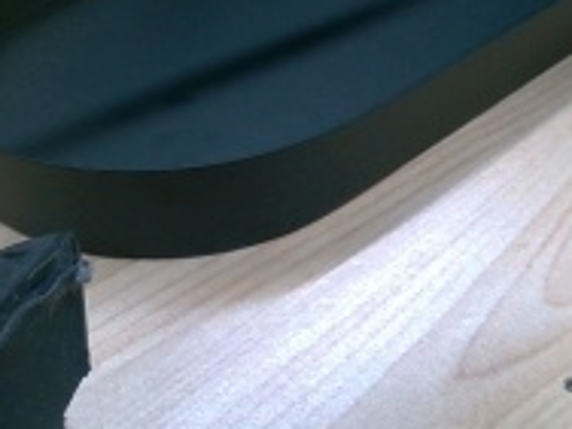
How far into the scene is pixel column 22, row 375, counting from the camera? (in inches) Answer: 3.1 in.
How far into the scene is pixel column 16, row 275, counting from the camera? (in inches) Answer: 3.2 in.
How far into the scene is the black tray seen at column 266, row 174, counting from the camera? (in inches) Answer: 6.1 in.
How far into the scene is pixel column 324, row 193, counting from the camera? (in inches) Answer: 6.7 in.
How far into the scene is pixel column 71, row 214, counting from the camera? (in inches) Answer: 6.2 in.
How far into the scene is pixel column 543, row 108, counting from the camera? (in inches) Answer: 8.1 in.
